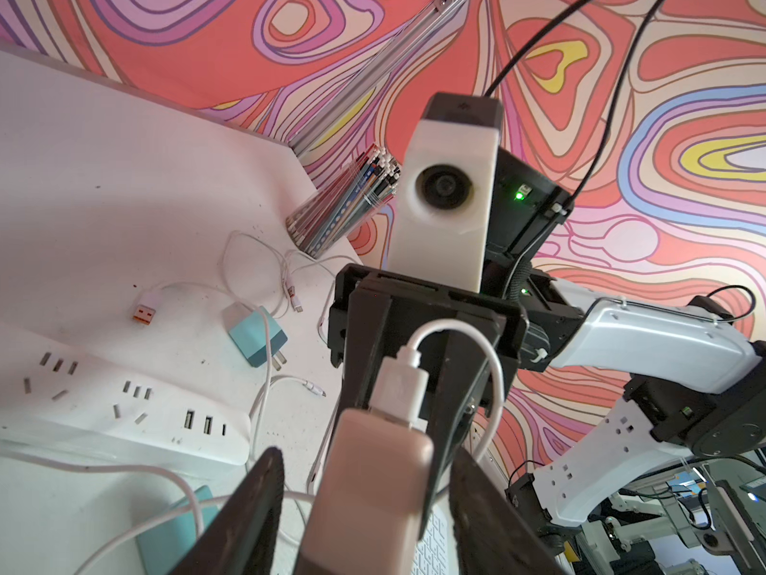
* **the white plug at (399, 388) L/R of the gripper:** Right
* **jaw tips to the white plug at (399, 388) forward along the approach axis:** 1.1 cm
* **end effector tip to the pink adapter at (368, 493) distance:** 1.2 cm
